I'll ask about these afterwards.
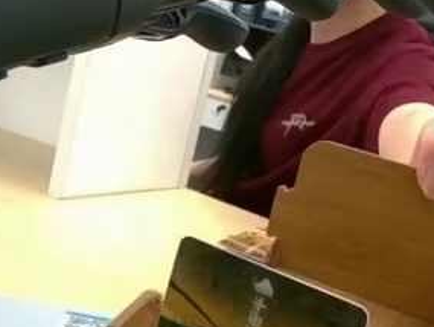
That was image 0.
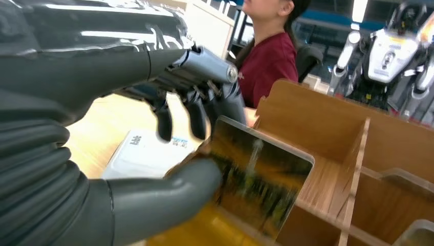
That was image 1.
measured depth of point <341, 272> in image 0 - 26.6 centimeters
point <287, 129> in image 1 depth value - 22.2 centimeters
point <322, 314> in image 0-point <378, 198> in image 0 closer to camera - Point <322, 314> in image 0
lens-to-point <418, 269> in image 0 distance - 25.0 centimeters
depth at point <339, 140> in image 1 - 19.8 centimeters
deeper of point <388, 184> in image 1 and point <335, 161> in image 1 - Point <335, 161> in image 1
